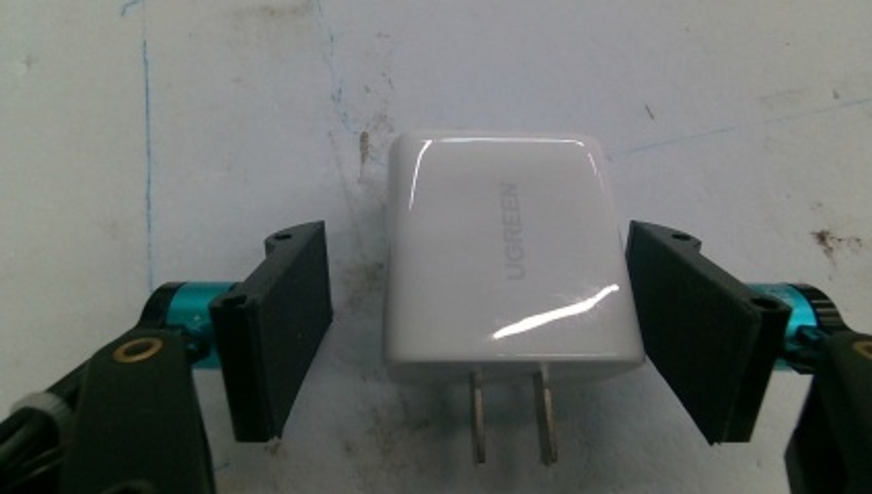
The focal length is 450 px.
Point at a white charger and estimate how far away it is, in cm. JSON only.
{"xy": [511, 307], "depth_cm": 7.5}
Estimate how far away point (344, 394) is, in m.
0.093
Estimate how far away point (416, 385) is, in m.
0.095
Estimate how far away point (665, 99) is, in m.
0.137
